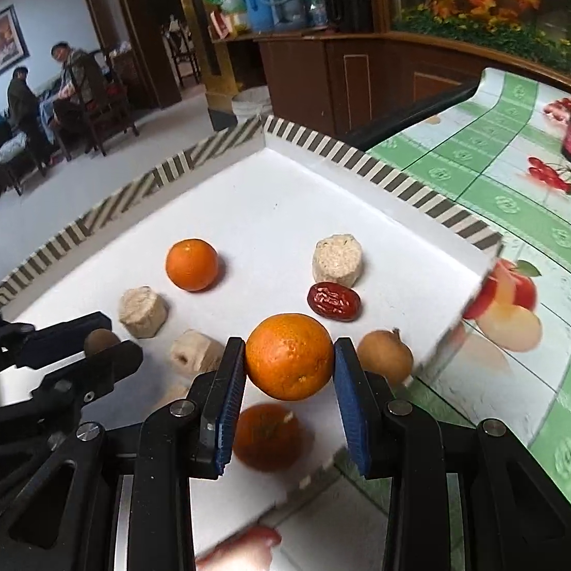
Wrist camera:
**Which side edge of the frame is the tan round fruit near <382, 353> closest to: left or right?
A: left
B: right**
B

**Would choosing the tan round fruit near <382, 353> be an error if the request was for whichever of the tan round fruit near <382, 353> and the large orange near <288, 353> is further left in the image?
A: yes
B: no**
A

